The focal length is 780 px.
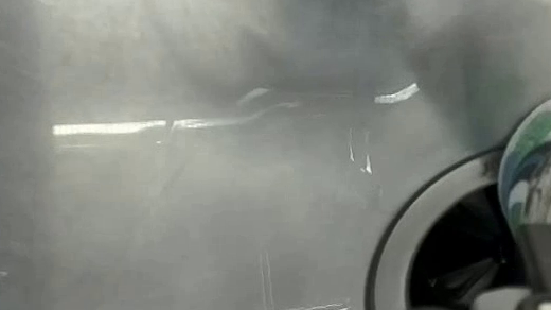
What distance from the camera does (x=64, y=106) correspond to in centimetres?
24.9

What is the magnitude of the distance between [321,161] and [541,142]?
0.073m

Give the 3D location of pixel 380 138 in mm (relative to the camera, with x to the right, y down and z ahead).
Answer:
(34, -5, 249)

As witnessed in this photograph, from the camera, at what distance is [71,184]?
25.8cm

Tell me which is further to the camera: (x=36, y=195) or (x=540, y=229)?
(x=36, y=195)

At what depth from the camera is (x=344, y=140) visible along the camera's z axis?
0.249m

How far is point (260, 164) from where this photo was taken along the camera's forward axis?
0.253 metres

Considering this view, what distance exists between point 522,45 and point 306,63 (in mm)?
67

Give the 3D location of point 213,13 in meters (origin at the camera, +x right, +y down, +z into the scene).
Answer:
(-0.017, -0.041, 0.236)

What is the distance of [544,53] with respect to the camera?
0.772ft

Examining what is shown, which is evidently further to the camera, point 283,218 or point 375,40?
point 283,218

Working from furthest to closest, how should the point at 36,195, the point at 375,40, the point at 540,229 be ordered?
the point at 36,195
the point at 375,40
the point at 540,229

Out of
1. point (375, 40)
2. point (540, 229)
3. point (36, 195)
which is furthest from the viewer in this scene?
point (36, 195)

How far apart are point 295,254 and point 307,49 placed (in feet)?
0.232

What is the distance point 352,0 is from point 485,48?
4.4 cm

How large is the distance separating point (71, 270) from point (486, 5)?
0.159 meters

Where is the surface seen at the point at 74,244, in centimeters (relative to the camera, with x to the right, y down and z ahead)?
(-6.4, 2.9, 26.6)

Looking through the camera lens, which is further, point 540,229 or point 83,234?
point 83,234

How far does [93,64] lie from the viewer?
0.243m

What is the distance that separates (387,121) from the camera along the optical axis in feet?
0.808

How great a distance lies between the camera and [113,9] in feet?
0.778

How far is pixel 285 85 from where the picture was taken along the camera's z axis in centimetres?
24.3

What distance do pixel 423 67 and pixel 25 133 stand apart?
0.122 m
